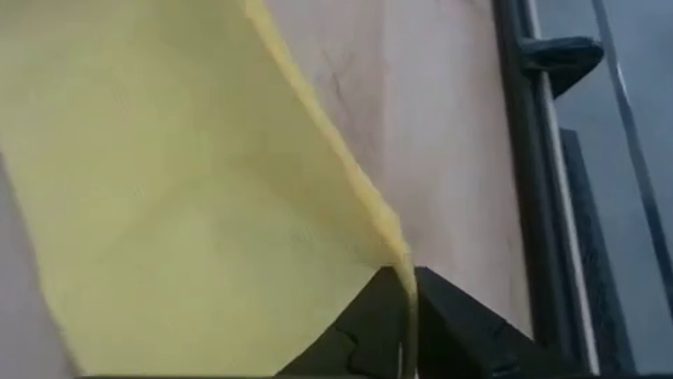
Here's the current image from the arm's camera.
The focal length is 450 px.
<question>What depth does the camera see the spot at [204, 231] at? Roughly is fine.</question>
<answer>0.20 m.</answer>
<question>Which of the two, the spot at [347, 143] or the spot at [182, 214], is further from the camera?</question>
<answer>The spot at [347, 143].</answer>
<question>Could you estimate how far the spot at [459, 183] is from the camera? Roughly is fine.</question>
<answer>0.28 m.</answer>
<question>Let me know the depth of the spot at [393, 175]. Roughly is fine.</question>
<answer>0.26 m.</answer>
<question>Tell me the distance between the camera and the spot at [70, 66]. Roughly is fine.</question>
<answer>0.22 m.</answer>
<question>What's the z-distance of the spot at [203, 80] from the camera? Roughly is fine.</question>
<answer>0.22 m.</answer>
